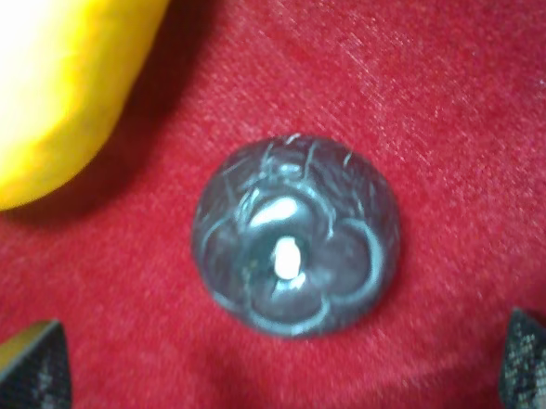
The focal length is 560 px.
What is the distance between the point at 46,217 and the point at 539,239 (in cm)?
16.4

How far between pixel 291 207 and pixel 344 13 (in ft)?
0.232

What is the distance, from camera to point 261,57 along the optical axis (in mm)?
177

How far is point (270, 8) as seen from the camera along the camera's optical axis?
0.173 m

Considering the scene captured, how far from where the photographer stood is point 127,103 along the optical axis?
18.4cm

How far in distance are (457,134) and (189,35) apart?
3.49 inches

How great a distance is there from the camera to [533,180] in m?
0.179

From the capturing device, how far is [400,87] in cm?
17.5

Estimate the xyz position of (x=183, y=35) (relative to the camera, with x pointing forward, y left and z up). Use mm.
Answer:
(178, 28, 53)

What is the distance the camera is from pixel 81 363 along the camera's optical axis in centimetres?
20.9

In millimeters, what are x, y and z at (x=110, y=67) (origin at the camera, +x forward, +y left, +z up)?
(147, 42, 35)

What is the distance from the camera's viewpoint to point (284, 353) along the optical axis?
20.1cm

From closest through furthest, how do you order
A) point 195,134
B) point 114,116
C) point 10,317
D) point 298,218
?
1. point 298,218
2. point 114,116
3. point 195,134
4. point 10,317

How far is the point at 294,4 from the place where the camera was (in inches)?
6.79

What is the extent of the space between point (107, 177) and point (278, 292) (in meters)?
0.082

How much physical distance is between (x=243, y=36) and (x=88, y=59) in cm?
5.4

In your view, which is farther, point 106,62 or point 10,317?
point 10,317

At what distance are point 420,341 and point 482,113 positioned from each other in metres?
0.079

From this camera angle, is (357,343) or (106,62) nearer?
(106,62)

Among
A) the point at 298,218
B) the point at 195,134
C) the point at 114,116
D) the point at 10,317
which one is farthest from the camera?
the point at 10,317

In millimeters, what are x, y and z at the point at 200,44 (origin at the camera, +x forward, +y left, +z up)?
(178, 23, 50)

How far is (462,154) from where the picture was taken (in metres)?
0.179
